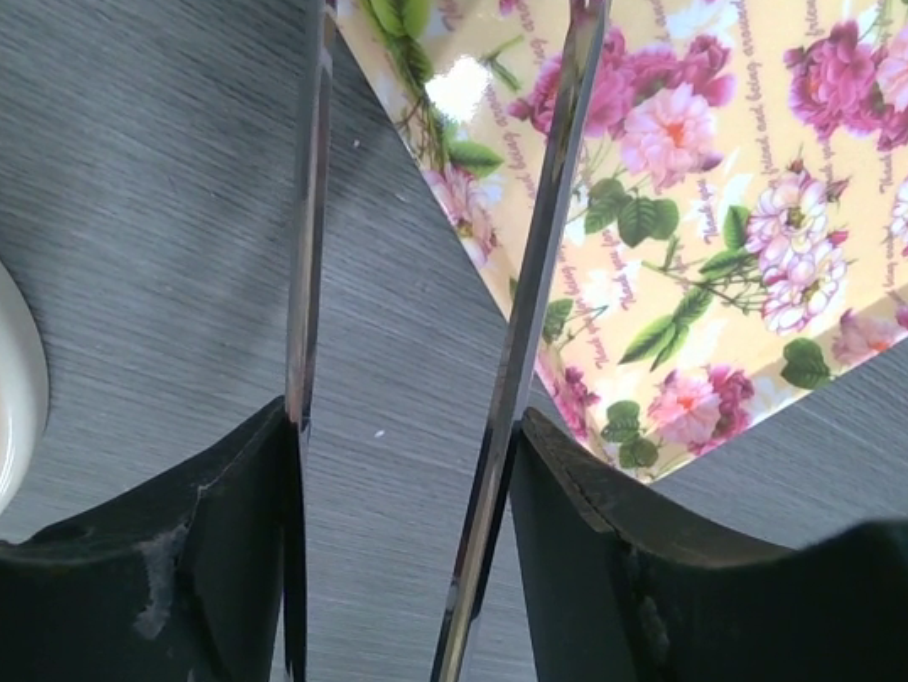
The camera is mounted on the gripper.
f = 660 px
Distance from the fingertips to the floral tray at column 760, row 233: 160mm.
